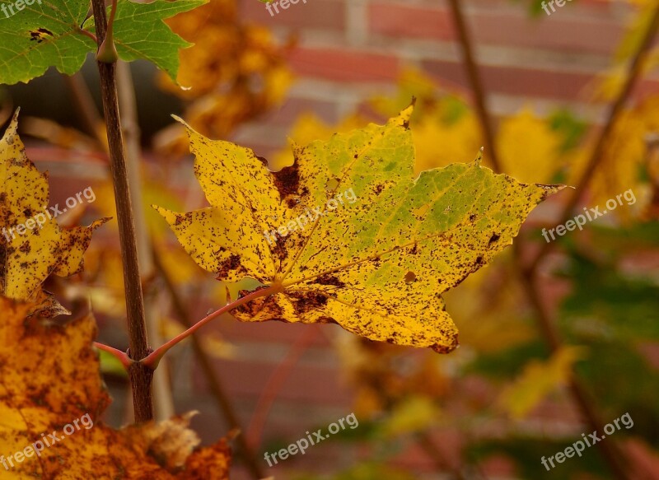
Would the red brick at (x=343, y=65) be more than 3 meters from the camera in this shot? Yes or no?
no
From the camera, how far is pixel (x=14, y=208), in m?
0.759 meters
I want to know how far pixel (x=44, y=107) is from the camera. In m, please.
1.634 meters
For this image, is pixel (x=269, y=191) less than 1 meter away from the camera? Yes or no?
yes
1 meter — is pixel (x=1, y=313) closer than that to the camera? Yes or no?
yes
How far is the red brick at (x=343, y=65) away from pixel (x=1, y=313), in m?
1.386 meters
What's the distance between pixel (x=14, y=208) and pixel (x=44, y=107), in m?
0.916 meters
